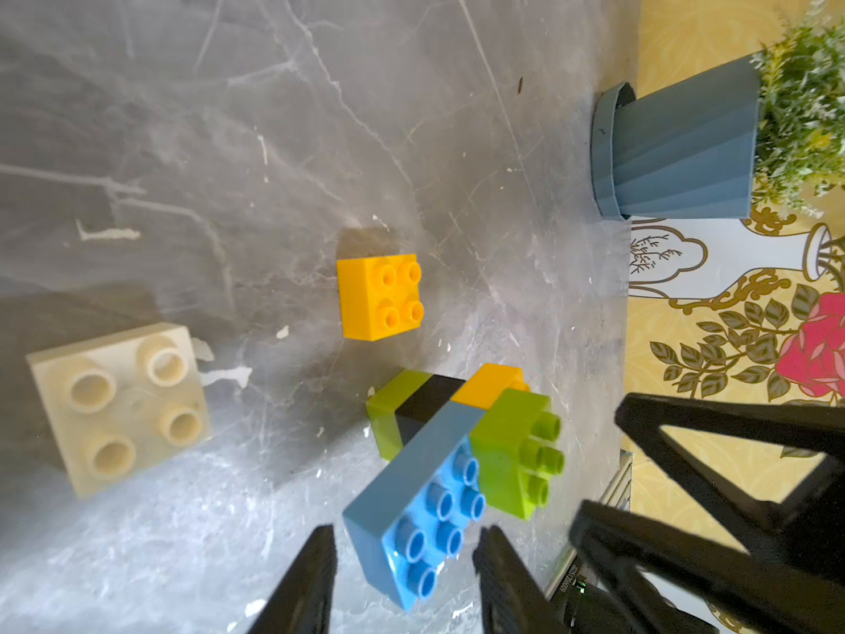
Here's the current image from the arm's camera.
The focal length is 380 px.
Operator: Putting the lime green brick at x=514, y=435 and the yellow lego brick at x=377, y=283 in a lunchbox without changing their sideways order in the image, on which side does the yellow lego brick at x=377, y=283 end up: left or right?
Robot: left
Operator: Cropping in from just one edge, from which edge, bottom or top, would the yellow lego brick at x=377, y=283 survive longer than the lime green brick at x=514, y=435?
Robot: bottom
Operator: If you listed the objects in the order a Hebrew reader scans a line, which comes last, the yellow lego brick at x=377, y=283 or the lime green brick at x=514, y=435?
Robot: the yellow lego brick
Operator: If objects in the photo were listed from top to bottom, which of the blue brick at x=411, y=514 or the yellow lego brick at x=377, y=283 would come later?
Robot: the blue brick
